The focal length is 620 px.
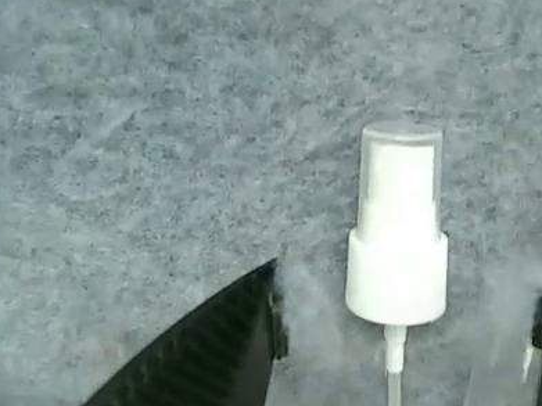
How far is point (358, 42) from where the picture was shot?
0.14m

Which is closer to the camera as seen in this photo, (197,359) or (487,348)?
(197,359)

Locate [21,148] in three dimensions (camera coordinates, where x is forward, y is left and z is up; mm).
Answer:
(150, 58, 13)

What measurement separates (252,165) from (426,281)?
0.157ft

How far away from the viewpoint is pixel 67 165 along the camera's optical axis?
151 millimetres

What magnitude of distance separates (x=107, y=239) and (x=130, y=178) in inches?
0.66

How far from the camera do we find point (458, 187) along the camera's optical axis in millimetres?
145

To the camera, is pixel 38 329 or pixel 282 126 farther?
pixel 38 329

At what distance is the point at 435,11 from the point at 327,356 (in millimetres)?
89

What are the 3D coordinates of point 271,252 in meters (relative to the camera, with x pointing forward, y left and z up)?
(0.154, 0.000, -0.012)

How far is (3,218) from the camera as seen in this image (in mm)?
156

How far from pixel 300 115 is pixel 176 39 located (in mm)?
32

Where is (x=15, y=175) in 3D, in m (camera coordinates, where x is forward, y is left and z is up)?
(0.152, 0.060, 0.007)

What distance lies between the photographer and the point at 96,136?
14.8 cm

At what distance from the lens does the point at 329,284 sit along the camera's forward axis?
0.510 feet

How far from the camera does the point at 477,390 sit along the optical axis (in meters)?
0.16

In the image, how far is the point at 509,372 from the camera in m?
0.16

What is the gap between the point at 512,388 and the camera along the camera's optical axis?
0.528 ft

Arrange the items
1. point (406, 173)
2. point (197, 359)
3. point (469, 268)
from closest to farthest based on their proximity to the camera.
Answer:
point (197, 359) < point (406, 173) < point (469, 268)

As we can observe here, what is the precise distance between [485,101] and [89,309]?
4.29 inches

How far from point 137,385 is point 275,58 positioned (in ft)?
0.25

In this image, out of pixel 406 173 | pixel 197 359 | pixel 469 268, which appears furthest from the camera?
pixel 469 268
